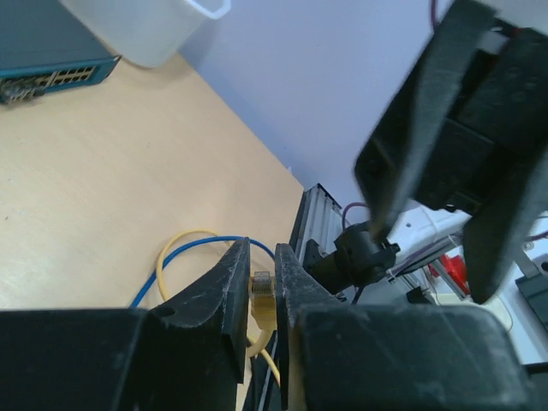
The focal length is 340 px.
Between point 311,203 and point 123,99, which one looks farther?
point 311,203

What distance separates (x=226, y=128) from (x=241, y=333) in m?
0.59

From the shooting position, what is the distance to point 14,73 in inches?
11.84

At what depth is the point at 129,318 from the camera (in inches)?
1.42

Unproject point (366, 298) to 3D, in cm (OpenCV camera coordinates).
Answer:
(18.8, 18.4, 70.0)

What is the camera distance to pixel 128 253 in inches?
13.28

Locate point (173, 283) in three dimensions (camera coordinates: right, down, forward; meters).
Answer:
(-0.111, 0.079, 0.359)

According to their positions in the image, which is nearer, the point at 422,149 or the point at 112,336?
the point at 112,336

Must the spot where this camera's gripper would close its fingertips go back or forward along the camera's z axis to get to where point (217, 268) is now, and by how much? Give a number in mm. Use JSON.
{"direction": "back", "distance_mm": 42}

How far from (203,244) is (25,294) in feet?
0.67

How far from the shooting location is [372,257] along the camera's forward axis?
0.48m

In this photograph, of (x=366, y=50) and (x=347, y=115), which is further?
(x=347, y=115)

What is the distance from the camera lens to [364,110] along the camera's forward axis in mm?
722

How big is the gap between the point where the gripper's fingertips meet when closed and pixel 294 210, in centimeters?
54.1

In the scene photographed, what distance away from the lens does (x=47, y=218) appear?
0.965 ft

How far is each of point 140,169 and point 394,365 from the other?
0.43 m

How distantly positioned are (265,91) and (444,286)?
1101 millimetres

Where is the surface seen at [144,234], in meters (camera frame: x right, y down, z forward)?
(-0.145, 0.026, 0.366)

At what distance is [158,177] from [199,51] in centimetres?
41.5

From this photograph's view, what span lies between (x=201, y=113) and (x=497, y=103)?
527mm

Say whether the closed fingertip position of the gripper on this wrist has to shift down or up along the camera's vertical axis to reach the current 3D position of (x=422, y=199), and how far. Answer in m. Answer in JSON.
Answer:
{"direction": "up", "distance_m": 0.023}

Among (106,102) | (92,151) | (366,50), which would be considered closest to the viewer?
(92,151)

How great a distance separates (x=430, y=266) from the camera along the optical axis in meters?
1.33

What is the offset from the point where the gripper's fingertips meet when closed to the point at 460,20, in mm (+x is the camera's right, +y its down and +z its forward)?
(92, -105, 6)

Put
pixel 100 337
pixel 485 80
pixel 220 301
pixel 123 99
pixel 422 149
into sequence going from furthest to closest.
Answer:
pixel 123 99
pixel 485 80
pixel 422 149
pixel 220 301
pixel 100 337

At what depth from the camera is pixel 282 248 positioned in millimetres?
130

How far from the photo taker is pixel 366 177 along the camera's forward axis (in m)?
0.19
